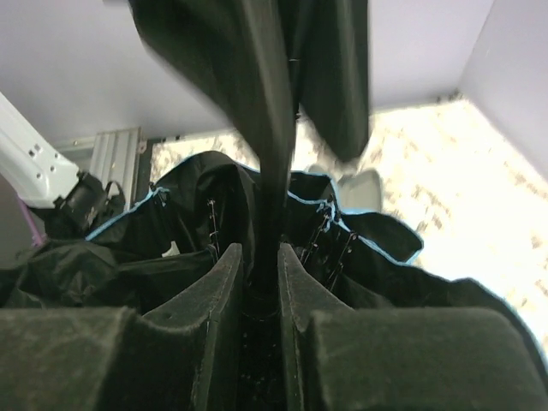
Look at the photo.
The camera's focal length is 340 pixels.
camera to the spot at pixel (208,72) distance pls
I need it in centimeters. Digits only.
10.3

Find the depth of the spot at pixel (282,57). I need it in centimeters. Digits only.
8.1

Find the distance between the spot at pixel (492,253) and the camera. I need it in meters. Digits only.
0.521

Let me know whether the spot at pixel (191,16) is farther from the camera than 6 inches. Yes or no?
no

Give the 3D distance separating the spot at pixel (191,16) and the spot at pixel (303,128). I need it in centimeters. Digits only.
62.5

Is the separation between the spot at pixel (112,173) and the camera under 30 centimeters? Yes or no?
no

